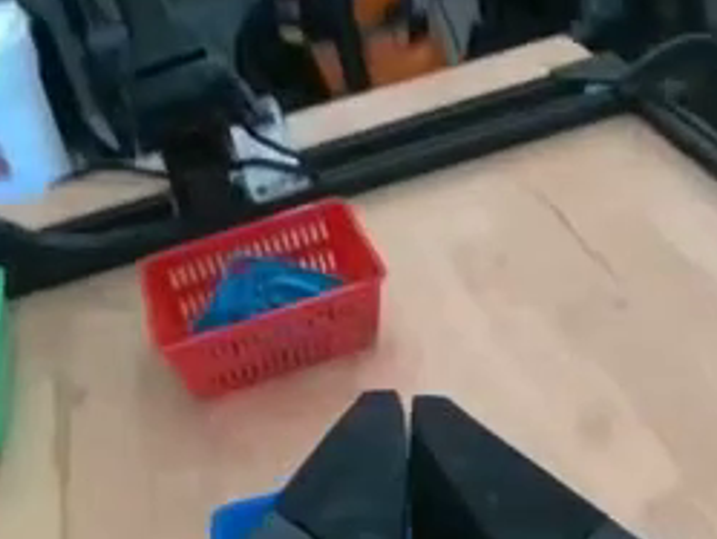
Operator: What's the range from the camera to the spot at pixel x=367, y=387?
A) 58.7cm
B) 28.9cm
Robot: A
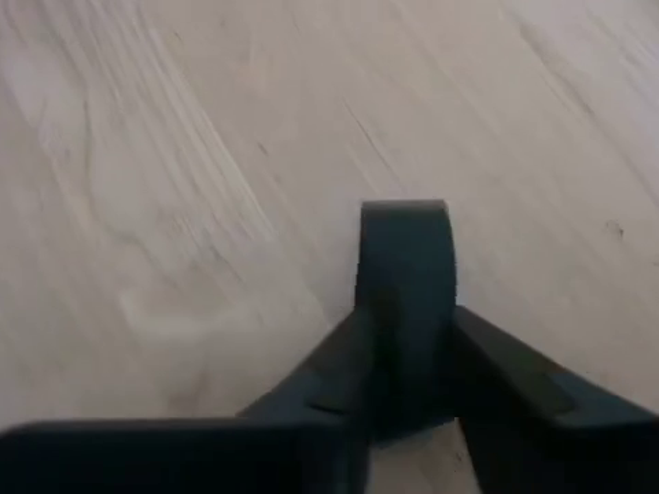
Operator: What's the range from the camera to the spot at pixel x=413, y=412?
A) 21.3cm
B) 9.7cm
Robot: B
